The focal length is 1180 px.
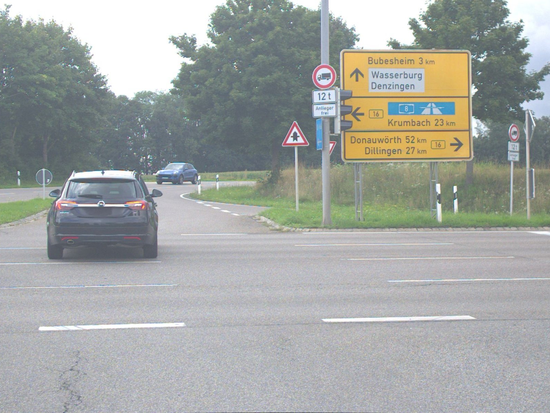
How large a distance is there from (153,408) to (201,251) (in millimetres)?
12995

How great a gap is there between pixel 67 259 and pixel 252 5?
4284 centimetres

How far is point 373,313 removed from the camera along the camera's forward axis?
12.6 m

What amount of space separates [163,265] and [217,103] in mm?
41928

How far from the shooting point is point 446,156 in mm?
30082

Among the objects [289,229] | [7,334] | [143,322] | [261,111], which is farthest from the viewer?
[261,111]

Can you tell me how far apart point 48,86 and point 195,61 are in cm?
2060

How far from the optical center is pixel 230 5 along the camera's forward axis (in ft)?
203

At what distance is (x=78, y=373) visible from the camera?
9.14m

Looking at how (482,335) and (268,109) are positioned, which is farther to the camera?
(268,109)

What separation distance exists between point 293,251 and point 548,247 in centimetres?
490

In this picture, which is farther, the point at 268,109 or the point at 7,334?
the point at 268,109

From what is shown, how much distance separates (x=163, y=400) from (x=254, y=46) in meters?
51.0

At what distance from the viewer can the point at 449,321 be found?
39.0 feet

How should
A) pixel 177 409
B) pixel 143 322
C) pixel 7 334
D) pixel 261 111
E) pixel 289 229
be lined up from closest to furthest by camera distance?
pixel 177 409, pixel 7 334, pixel 143 322, pixel 289 229, pixel 261 111

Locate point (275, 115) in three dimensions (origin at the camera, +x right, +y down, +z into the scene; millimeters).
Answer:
(7, -4576, 59482)

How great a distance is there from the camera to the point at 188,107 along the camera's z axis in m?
62.4

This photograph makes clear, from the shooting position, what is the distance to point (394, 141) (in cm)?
2976

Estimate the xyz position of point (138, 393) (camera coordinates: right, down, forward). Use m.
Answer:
(-0.96, 1.31, 8.33)

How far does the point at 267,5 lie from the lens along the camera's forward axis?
2383 inches

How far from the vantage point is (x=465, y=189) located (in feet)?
137

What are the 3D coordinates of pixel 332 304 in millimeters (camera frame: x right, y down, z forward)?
(644, 1096, 13282)
